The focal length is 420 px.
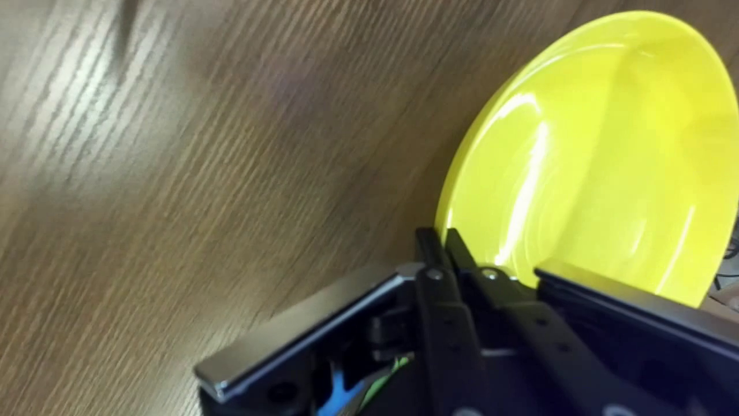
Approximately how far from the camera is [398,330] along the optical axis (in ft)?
0.388

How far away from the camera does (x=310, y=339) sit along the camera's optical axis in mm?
97

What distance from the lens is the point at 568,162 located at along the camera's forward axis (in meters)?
0.218

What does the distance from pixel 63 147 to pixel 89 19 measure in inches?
2.07

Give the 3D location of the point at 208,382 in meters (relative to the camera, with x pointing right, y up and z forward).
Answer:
(-0.032, -0.034, 0.083)

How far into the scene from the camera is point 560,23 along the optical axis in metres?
0.205

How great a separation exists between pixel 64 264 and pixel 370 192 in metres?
0.145

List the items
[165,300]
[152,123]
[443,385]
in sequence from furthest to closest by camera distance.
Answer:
[165,300], [152,123], [443,385]

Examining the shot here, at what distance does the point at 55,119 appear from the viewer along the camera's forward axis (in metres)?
0.173

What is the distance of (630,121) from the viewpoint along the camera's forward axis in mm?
215

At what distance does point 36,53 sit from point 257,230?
111mm

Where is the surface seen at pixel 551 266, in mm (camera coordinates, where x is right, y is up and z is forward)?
(54, -17, 128)

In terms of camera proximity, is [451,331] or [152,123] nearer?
[451,331]

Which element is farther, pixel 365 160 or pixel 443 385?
pixel 365 160

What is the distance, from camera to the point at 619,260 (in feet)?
0.785

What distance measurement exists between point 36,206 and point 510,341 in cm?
19.7

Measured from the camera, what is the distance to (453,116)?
8.34 inches

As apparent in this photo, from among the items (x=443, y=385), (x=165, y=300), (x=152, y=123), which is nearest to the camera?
(x=443, y=385)

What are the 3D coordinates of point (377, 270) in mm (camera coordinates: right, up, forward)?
(2, -18, 126)

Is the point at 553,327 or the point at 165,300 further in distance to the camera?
the point at 165,300

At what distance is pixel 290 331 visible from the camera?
3.88 inches

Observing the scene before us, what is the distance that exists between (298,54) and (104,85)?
8.0cm

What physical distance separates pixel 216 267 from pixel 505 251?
146 millimetres
